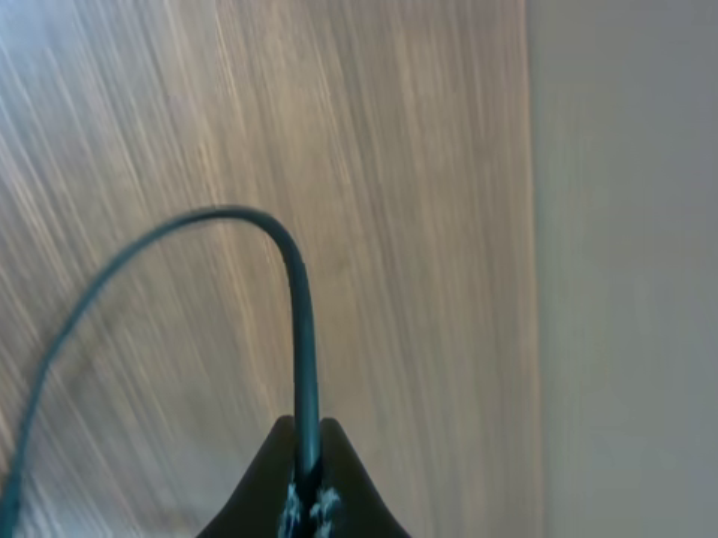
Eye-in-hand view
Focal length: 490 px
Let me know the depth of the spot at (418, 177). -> 0.389 m
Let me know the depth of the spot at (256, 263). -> 0.287 m
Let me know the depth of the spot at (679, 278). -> 0.485 m
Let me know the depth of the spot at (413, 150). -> 0.379 m
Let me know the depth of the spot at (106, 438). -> 0.233 m
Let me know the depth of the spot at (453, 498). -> 0.505 m
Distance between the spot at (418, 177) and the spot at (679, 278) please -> 0.285 m
